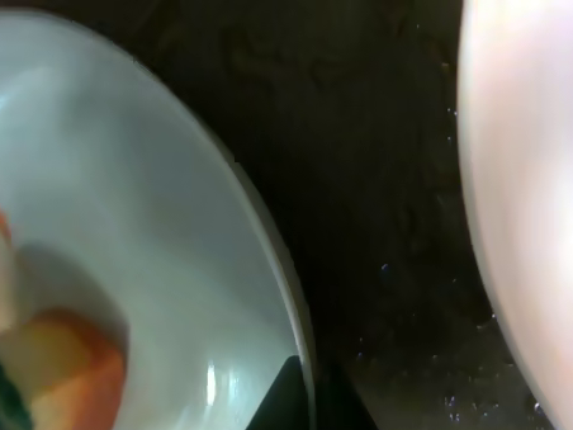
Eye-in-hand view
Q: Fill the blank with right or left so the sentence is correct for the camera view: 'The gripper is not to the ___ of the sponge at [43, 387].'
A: left
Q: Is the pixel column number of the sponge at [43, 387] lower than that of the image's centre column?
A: yes
